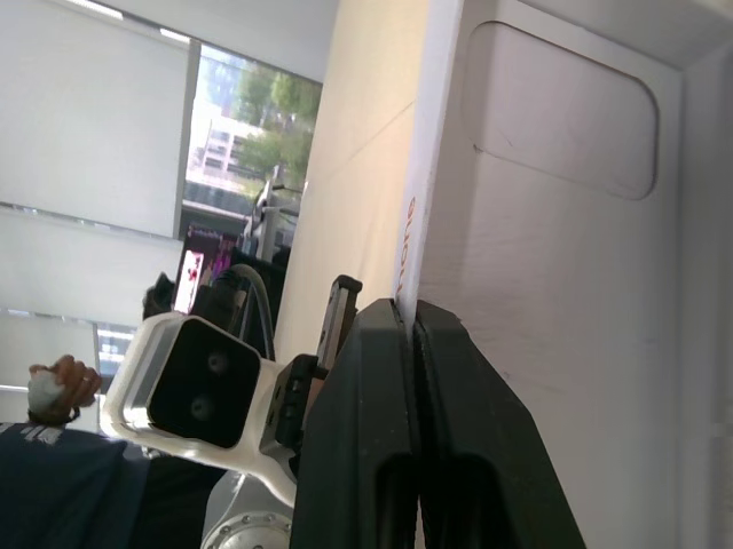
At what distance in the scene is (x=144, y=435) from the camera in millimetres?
152

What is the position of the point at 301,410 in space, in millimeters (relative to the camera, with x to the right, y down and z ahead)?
(-22, 51, 170)

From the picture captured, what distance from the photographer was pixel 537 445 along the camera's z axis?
2.44 inches

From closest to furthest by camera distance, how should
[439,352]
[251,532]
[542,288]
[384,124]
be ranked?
[439,352] → [542,288] → [251,532] → [384,124]

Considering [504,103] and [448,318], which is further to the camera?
[504,103]

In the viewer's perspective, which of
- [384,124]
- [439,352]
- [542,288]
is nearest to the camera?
[439,352]

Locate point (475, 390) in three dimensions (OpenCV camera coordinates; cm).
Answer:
(1.7, 1.7, 6.5)

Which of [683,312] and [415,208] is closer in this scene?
[415,208]

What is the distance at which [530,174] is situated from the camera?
0.403 ft

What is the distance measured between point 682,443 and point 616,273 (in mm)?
48

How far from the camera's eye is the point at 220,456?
0.169 m

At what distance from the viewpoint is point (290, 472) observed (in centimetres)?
18.2

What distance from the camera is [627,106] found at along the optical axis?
0.439 feet

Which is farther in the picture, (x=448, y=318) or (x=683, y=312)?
(x=683, y=312)

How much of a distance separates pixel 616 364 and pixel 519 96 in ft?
0.258

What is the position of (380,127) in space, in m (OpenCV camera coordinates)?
(0.020, -0.143, 0.439)

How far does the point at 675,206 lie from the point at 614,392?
0.059 metres

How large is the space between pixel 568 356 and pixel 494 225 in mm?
40

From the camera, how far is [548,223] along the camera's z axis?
121 millimetres

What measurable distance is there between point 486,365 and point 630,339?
76 mm

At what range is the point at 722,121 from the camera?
0.418 feet

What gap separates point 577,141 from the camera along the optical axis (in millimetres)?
128

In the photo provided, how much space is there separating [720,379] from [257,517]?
0.214m
